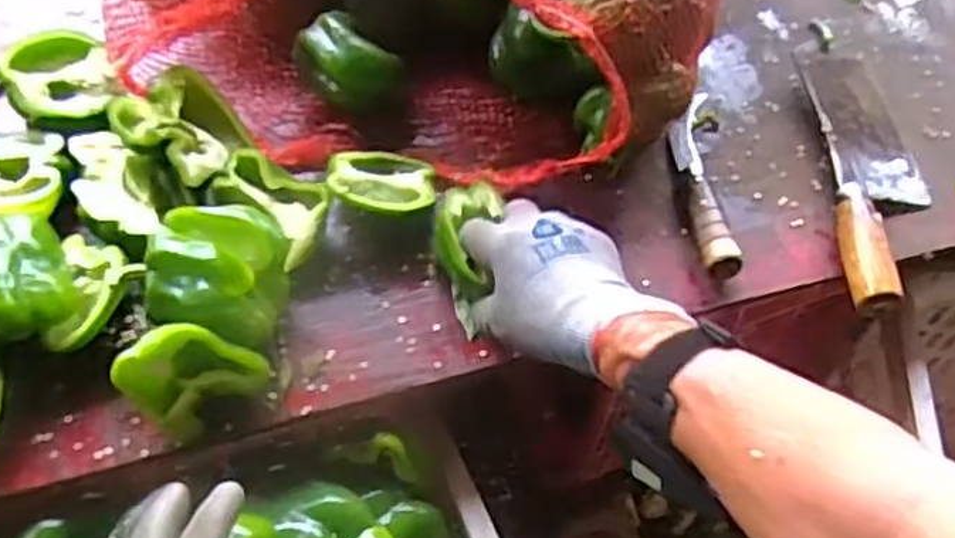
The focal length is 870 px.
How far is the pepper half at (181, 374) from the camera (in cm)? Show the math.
Opposite edges: (159, 428), (266, 357)
Real size across the line of sight ≈ 7.6 cm
Size in pixels = √((266 − 159)² + (428 − 357)²) = 128 px
Distance from the camera = focal length × real size ÷ size in pixels = 870 × 7.6 ÷ 128 = 51.7 cm
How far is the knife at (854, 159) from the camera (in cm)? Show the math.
Opposite edges: (812, 41), (874, 306)
Real size across the line of sight ≈ 20.3 cm
Size in pixels = √((874 − 812)² + (306 − 41)²) = 272 px
Distance from the camera = focal length × real size ÷ size in pixels = 870 × 20.3 ÷ 272 = 64.9 cm
